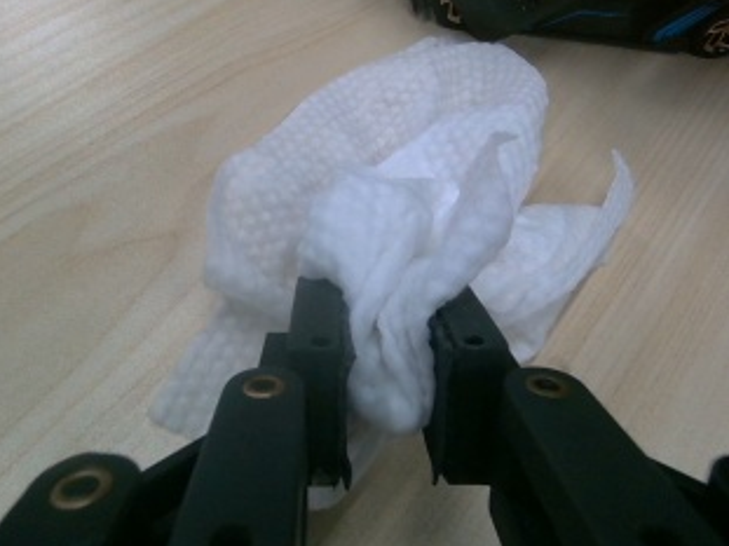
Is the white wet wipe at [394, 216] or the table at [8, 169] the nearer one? the white wet wipe
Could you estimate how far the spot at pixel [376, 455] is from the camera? 9.7 centimeters
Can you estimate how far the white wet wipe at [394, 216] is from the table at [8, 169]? 9.6 centimeters
